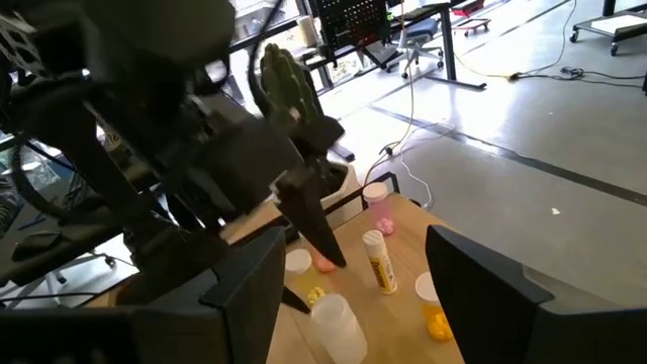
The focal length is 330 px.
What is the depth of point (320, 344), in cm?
29.8
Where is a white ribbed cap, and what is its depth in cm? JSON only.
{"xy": [374, 238], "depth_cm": 28.5}
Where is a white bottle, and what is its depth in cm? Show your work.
Location: (334, 319)
Edge pixels: (320, 340), (357, 321)
Size in pixels = √((357 − 320)² + (340 − 321)²) = 42 px
True size ≈ 3.3 cm
Distance from the camera = focal length × true size / size in pixels = 330 × 3.3 / 42 = 25.9 cm
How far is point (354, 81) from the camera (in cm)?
395.1
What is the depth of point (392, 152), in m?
2.453
